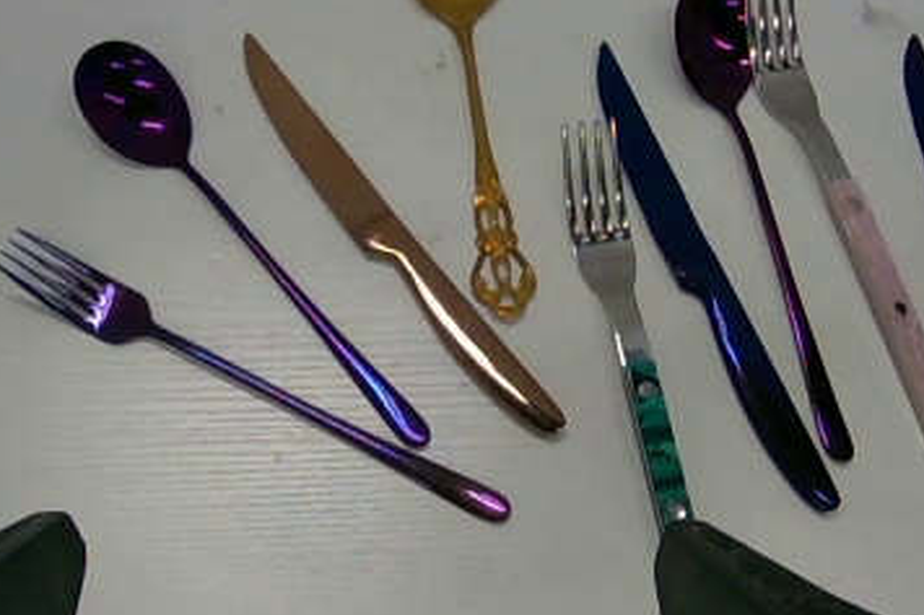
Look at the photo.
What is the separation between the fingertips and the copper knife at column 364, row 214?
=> Around 10.8 inches to the copper knife at column 364, row 214.
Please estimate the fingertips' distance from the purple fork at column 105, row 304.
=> Approximately 10.6 inches.
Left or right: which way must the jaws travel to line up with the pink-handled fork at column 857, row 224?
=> Right, as far as I can tell.
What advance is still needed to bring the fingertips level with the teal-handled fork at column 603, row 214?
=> 9.5 inches from the fingertips.
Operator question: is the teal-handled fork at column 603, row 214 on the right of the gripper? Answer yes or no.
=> Yes.
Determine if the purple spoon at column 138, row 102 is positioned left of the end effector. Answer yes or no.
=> Yes.
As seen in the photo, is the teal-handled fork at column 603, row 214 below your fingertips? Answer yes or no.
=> No.
